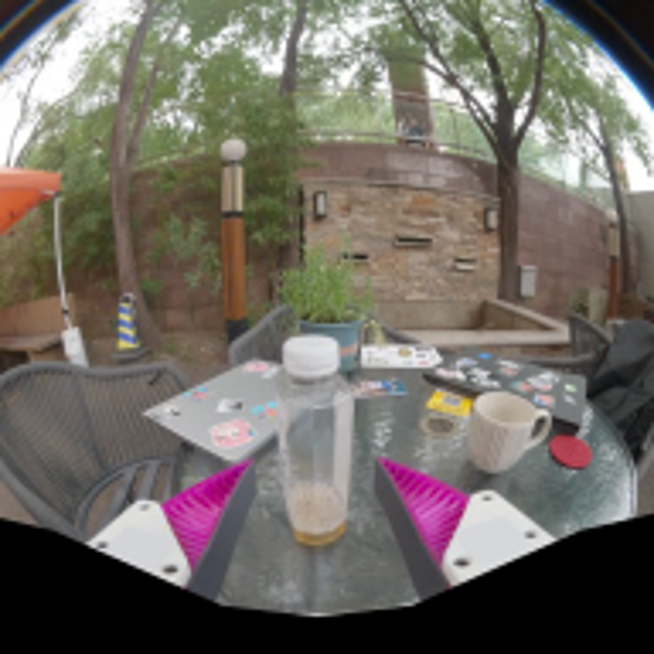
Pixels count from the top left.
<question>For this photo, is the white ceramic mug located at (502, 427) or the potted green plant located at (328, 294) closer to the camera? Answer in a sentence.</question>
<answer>The white ceramic mug located at (502, 427) and the potted green plant located at (328, 294) differ in depth, and the closer of them is the white ceramic mug.</answer>
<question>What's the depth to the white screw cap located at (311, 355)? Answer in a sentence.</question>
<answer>The white screw cap located at (311, 355) lies at roughly 0.22 metres from the camera.</answer>
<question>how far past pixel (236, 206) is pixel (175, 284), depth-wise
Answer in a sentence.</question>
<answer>With pixel (236, 206) set to zero depth, pixel (175, 284) sits at 0.69 metres.</answer>
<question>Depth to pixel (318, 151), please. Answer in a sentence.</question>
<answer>Pixel (318, 151) sits 3.08 metres from the camera.</answer>
